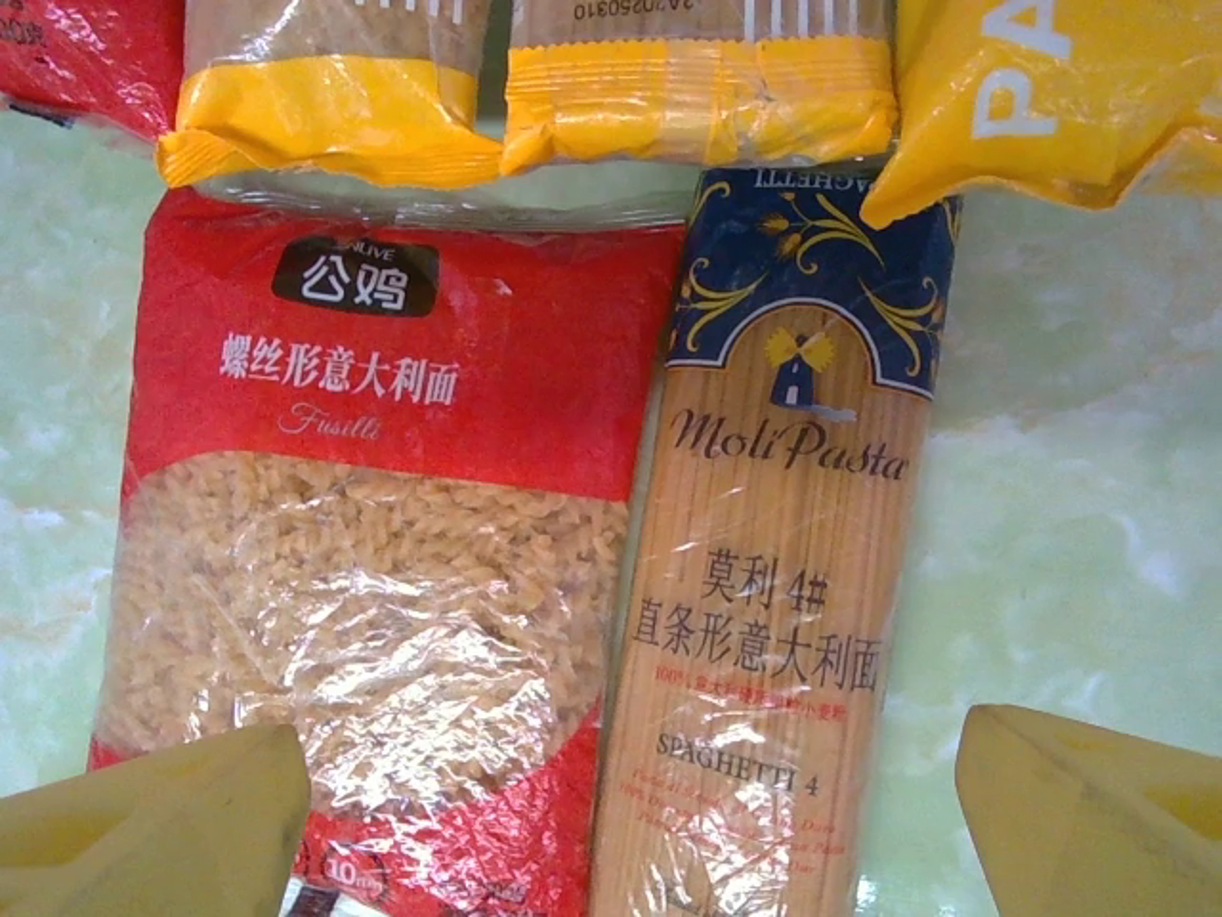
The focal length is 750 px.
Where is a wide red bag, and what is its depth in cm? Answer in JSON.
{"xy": [384, 434], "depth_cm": 22.1}
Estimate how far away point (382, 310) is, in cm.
22.4
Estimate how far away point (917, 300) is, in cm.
20.6
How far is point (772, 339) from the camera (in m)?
0.211
